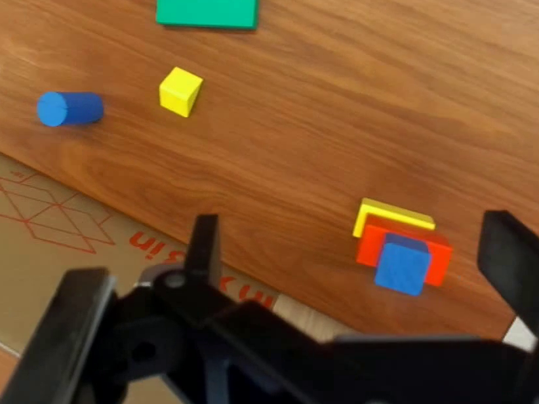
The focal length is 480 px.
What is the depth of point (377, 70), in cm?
40.9
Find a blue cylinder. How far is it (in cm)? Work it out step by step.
Position in the image: (65, 107)
Opposite edges: (37, 109), (103, 109)
Size in the image = 103 - 37 = 66 px
Actual size: about 5.9 cm
Distance from the camera = focal length * actual size / size in the image = 480 * 5.9 / 66 = 42.9 cm
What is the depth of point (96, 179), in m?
0.485
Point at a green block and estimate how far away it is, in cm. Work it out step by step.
Position in the image: (210, 9)
Opposite edges: (157, 7), (257, 11)
Size in the image = sqrt((257 - 157)^2 + (11 - 7)^2) = 100 px
Actual size: about 9.2 cm
Distance from the camera = focal length * actual size / size in the image = 480 * 9.2 / 100 = 44.2 cm
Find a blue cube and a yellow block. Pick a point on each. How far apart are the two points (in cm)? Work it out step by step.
Blue cube: pixel (406, 256), depth: about 30.8 cm
Yellow block: pixel (181, 82), depth: about 43.7 cm
Offset across the image: about 21.6 cm
Depth offset = 43.7 - 30.8 = 12.9 cm
Distance = sqrt(offset across the image^2 + depth offset^2) = sqrt(21.6^2 + 12.9^2) = 25.2 cm
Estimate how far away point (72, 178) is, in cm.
49.0
